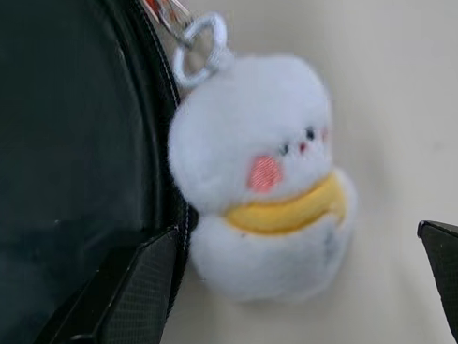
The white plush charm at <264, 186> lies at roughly 0.09 metres from the camera.
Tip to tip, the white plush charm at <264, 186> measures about 0.07 metres.
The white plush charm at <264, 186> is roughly 0.04 metres across.
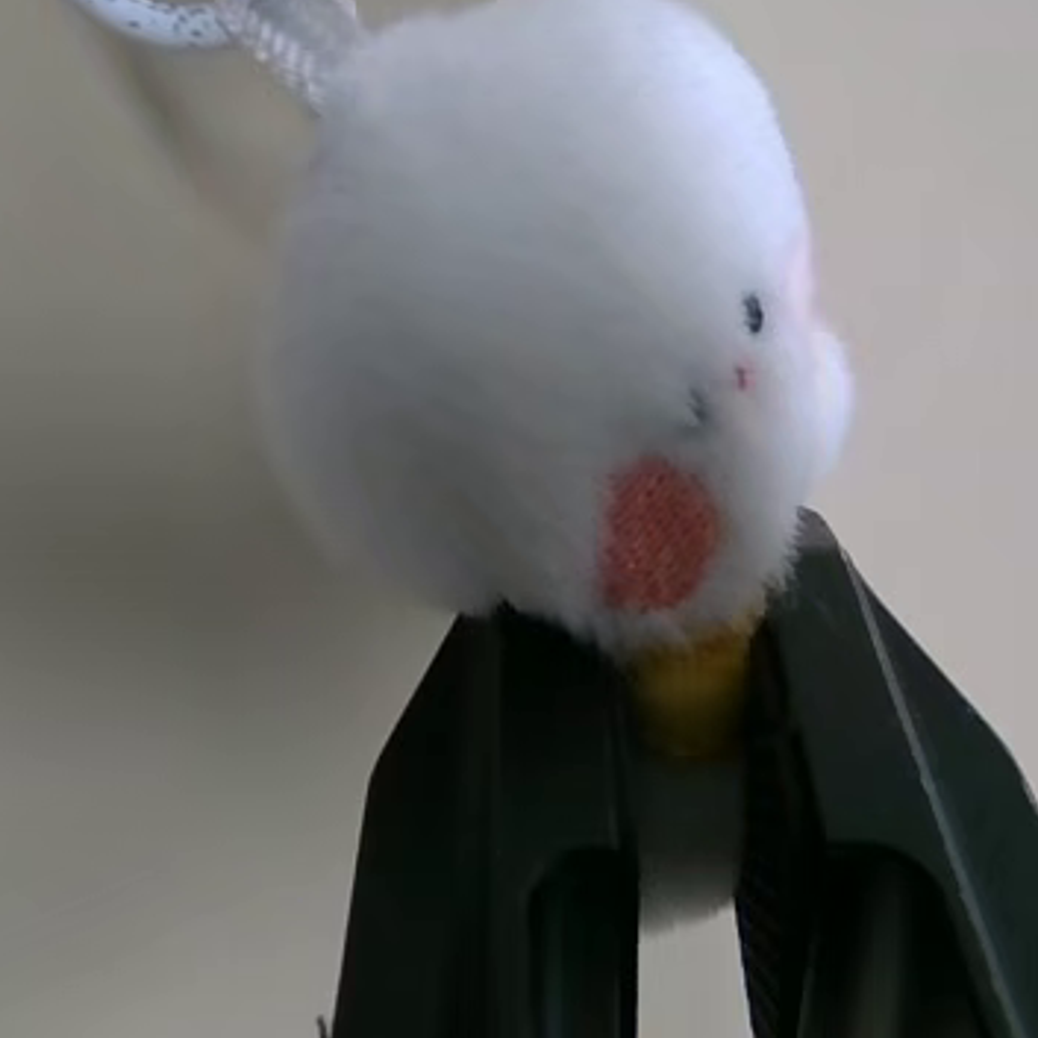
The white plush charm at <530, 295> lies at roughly 0.07 metres from the camera.
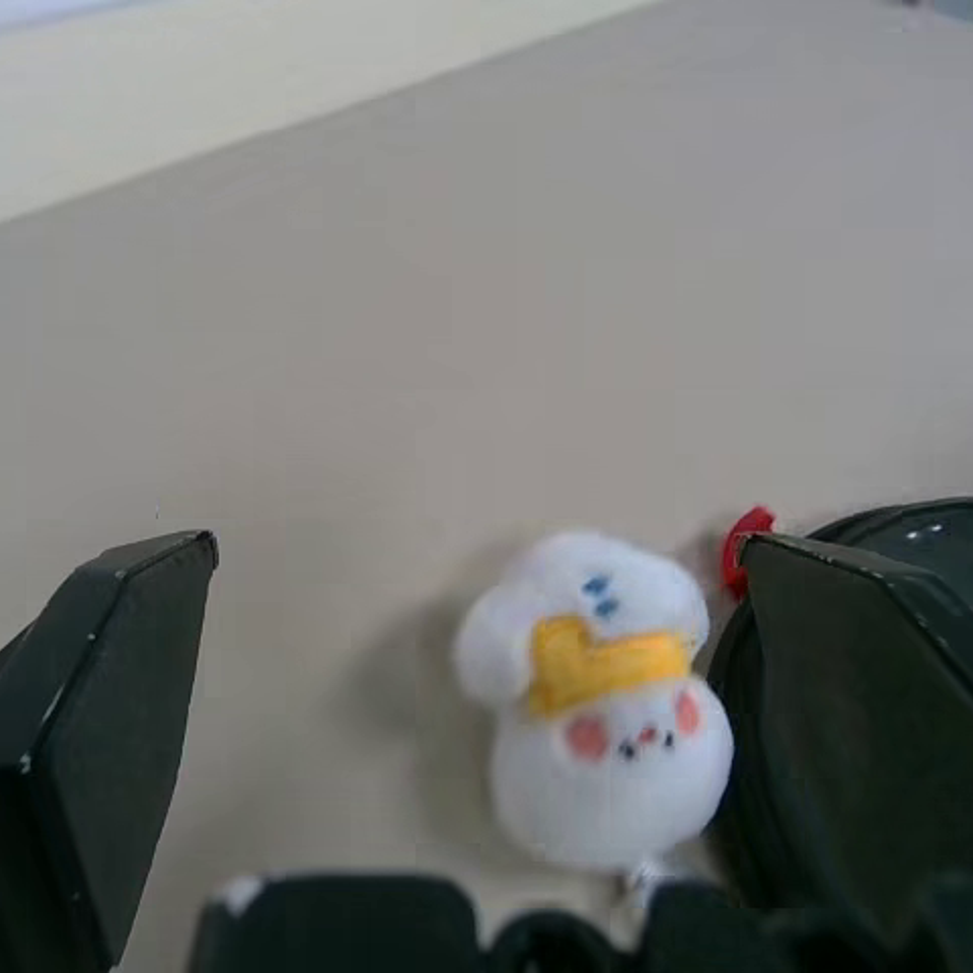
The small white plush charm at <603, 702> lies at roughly 0.17 metres from the camera.
